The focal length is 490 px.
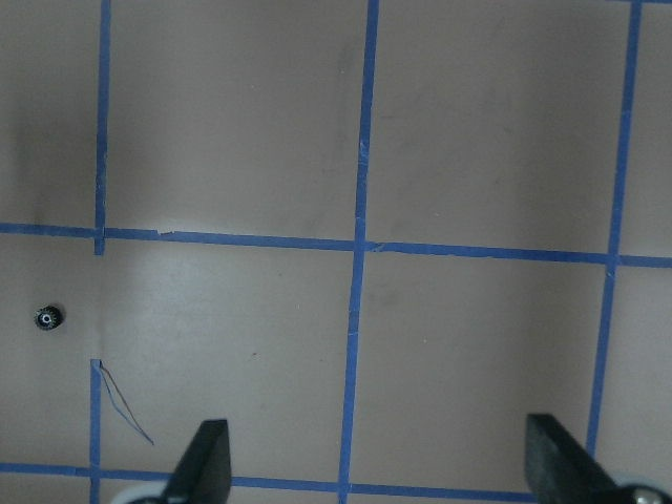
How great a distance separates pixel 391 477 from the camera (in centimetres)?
47.8

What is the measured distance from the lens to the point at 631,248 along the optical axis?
0.456 meters

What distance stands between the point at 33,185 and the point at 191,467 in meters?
0.440

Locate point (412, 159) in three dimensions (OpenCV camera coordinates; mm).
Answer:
(68, -86, 452)

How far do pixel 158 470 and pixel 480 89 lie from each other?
0.478m

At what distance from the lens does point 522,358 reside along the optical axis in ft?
1.531

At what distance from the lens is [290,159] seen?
0.454 meters

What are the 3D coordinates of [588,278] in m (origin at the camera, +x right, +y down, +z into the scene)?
(0.236, 0.025, 0.459)

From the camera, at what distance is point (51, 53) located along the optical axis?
0.448 meters

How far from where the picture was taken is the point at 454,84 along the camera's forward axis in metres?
0.446

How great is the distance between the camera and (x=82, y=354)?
472mm

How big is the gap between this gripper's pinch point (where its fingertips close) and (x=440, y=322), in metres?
0.317

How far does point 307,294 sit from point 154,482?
24.2cm

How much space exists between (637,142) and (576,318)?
0.565 ft

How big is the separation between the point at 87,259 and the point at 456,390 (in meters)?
0.374

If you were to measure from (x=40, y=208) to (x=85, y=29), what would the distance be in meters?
0.171

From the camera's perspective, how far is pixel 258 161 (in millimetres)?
454

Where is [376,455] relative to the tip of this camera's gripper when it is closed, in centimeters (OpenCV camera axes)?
(2.5, 14.1, 31.7)

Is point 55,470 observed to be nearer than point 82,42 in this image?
No

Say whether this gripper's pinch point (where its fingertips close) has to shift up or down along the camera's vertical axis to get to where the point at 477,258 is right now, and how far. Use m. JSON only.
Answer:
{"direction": "up", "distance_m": 0.051}

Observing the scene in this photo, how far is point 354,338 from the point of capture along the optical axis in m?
0.467

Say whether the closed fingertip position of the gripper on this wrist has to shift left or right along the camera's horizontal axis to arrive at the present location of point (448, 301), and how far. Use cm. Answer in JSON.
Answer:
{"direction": "right", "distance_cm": 9.3}

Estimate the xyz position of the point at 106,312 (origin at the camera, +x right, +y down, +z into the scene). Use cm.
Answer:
(-22.2, 5.8, 46.8)
